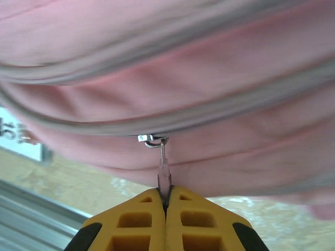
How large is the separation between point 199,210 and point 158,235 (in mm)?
20

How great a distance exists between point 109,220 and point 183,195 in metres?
0.031

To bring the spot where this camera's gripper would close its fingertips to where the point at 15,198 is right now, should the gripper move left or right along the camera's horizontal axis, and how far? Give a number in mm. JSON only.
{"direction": "left", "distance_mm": 188}

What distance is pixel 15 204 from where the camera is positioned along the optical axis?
25.6 cm

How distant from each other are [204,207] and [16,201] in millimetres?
279

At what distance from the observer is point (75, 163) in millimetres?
212

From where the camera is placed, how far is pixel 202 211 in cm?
7.2

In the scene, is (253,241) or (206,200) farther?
(206,200)

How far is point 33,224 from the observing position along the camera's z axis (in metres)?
0.257

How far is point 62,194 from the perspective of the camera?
0.751ft

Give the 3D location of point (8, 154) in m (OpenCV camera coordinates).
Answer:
(-0.182, 0.035, 0.235)

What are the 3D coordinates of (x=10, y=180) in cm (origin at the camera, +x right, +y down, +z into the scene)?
(-18.8, 6.7, 24.6)

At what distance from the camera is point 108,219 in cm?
6.5

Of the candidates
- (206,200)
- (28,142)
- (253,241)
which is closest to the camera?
(253,241)

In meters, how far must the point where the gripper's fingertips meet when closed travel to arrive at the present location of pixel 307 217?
0.137

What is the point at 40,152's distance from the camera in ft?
0.688

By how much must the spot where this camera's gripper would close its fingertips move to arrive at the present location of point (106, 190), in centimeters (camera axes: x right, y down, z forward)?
(-6.2, 3.4, 11.6)

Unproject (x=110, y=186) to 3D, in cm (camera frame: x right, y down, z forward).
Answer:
(-5.6, 6.2, 20.7)

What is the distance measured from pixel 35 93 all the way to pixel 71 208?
14.7cm

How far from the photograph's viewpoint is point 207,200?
0.256 feet

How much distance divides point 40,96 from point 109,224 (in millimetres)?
116

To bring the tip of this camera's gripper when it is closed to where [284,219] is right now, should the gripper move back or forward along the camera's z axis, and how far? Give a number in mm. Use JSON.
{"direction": "forward", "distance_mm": 74}

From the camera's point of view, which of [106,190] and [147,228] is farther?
[106,190]

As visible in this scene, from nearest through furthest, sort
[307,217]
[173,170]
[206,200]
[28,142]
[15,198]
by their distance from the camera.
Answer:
[206,200], [173,170], [307,217], [28,142], [15,198]

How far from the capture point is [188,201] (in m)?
0.078
